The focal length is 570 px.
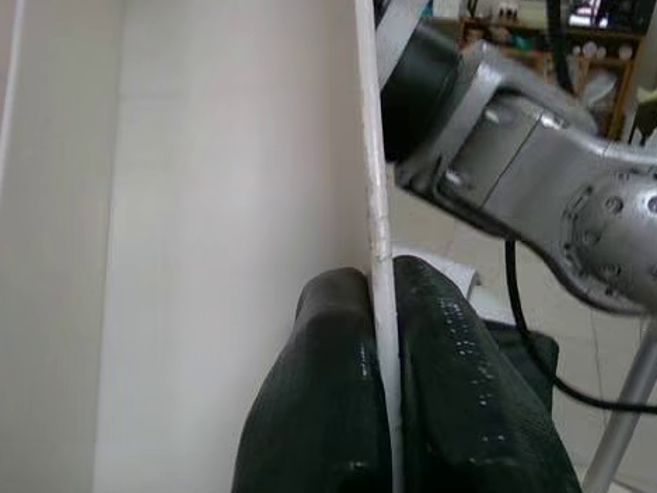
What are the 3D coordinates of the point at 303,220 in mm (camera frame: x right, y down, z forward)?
(-6, -7, 147)

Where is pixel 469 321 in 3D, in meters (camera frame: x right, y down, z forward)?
(0.018, 0.009, 0.072)

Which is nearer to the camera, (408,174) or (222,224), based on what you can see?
(222,224)

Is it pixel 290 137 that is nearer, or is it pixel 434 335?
pixel 434 335

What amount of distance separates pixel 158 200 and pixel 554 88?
0.142 m

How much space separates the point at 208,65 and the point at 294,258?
0.077 meters

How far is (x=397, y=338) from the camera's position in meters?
0.074

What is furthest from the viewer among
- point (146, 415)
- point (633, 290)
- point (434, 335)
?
point (633, 290)

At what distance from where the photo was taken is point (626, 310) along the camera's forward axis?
0.208 meters

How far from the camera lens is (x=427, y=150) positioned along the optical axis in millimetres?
204

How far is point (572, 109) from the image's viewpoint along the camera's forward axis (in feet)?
0.653

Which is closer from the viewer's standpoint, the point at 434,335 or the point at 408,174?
the point at 434,335

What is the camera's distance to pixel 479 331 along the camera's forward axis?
0.234ft

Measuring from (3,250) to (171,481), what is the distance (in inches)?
2.52

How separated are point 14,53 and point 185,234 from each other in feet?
0.195

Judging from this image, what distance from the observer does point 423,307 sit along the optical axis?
74 millimetres

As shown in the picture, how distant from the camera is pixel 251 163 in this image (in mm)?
159

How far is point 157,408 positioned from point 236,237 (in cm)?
4.7

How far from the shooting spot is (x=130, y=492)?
0.437ft

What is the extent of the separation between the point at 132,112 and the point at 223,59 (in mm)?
34

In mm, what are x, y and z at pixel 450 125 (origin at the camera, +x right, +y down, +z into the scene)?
(42, -42, 197)

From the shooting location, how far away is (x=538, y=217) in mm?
203

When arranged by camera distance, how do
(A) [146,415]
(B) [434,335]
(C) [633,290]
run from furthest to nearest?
1. (C) [633,290]
2. (A) [146,415]
3. (B) [434,335]
